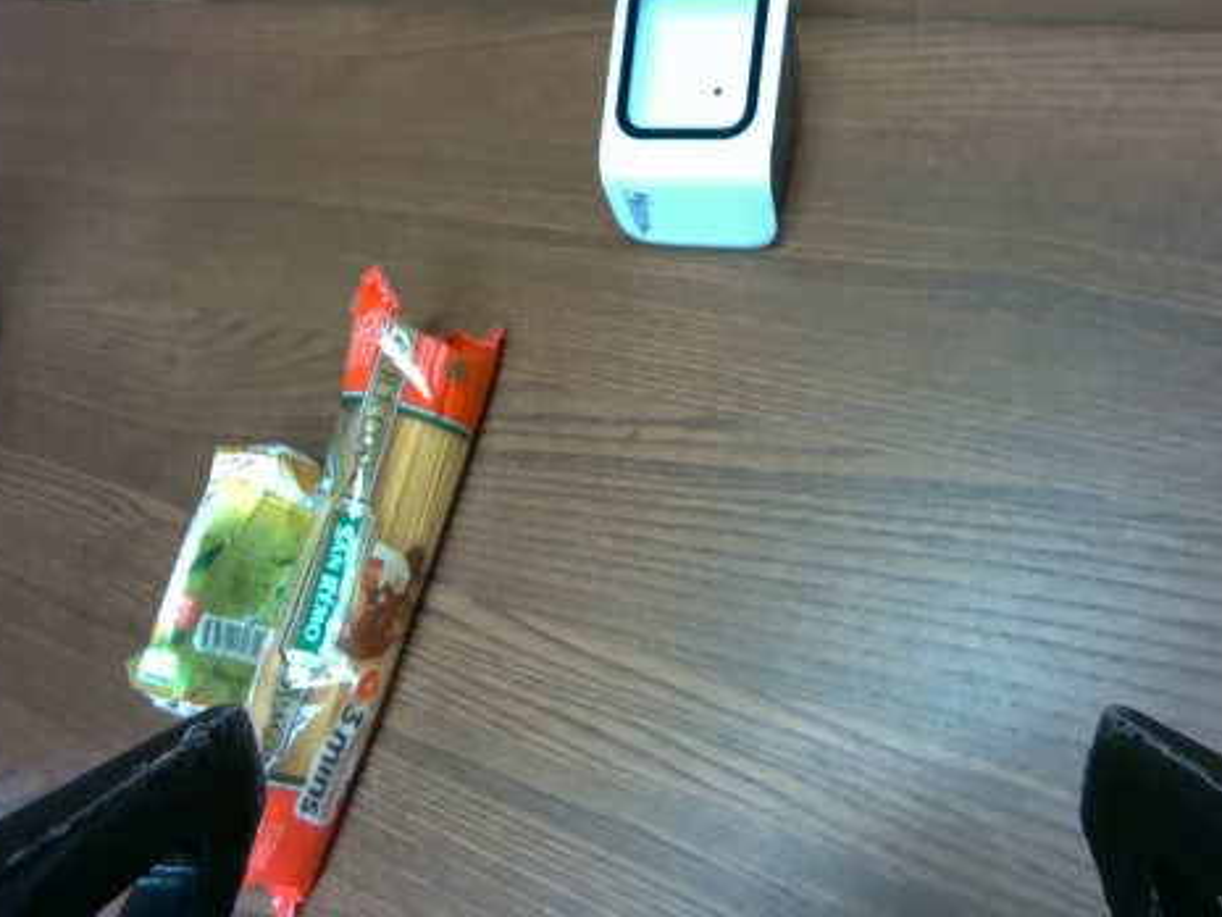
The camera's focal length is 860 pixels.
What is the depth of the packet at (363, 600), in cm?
40.6
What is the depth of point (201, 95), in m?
0.640
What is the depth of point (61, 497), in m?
0.535
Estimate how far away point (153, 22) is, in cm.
69.3
